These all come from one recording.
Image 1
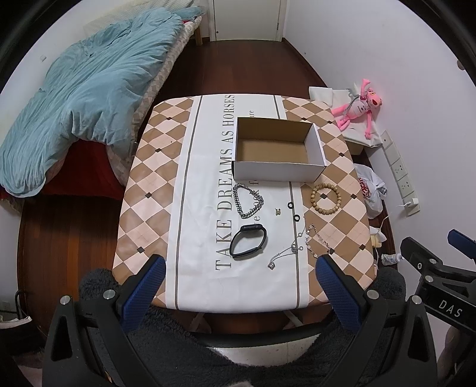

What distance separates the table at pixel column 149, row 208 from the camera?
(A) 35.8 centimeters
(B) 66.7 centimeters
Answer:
A
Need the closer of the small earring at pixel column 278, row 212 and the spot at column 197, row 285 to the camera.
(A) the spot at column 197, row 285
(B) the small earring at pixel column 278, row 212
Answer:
A
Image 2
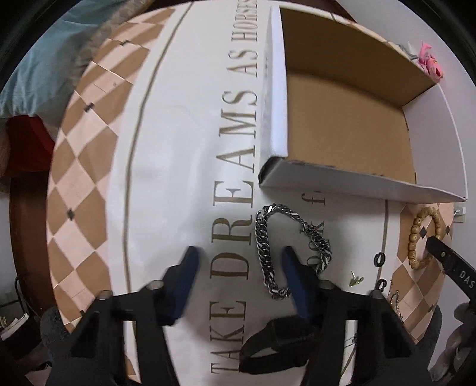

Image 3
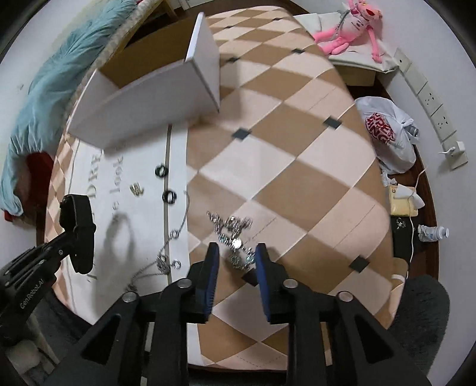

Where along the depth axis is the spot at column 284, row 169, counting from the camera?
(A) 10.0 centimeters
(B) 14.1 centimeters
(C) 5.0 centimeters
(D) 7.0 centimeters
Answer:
B
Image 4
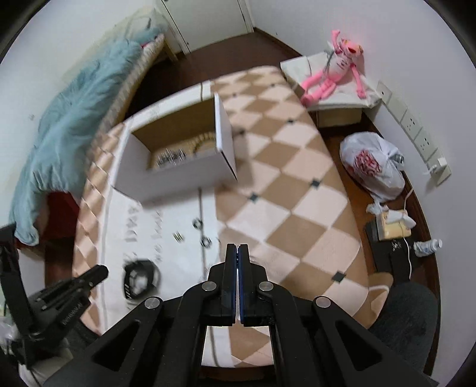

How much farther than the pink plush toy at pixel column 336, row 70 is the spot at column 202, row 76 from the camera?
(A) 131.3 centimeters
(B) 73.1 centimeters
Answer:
B
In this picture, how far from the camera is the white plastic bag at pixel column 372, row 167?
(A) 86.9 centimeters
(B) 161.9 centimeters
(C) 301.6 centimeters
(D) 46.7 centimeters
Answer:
D
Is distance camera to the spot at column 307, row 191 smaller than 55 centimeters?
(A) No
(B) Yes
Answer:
B
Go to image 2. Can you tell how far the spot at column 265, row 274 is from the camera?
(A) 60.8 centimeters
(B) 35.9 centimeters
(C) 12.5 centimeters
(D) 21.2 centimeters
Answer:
C
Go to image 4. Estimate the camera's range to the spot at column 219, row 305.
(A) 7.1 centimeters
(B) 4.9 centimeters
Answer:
A
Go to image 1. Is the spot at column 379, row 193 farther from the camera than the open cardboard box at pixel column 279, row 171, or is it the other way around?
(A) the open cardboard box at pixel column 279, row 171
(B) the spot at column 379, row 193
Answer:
B
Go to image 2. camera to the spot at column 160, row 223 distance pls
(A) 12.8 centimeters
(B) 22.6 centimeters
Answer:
A
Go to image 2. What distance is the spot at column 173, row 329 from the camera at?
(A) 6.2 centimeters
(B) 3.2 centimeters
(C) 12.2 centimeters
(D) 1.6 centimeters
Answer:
C
